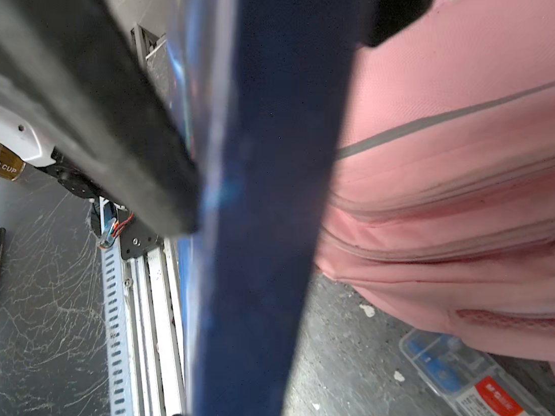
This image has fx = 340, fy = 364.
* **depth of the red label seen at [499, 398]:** 25cm
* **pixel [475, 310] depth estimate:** 23cm
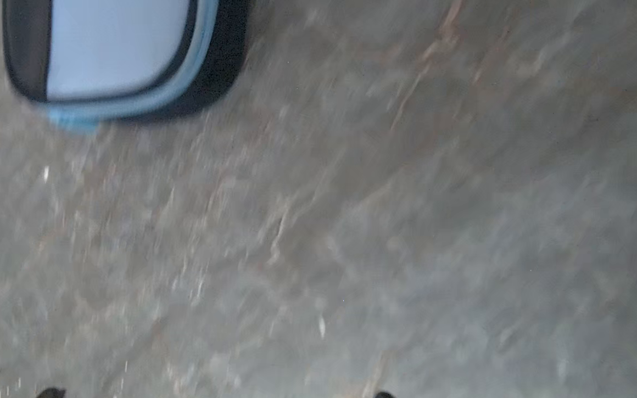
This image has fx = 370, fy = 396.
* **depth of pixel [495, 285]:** 16cm
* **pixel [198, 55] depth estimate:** 13cm
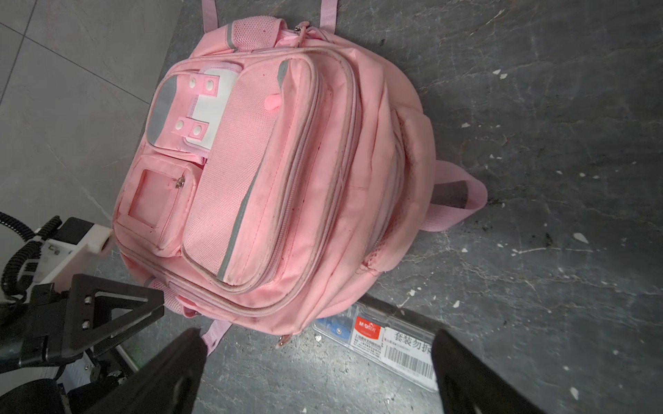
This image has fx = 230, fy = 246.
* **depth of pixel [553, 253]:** 18cm
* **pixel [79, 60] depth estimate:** 48cm
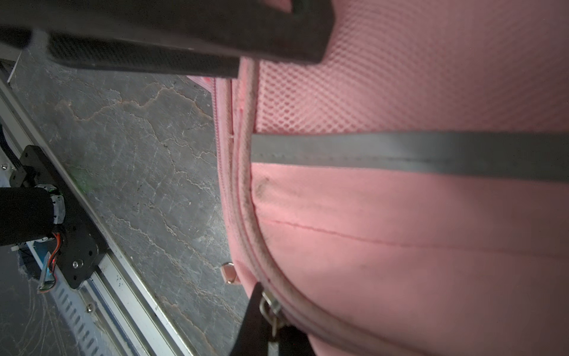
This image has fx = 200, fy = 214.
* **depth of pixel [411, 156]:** 5cm
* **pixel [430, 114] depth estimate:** 5cm
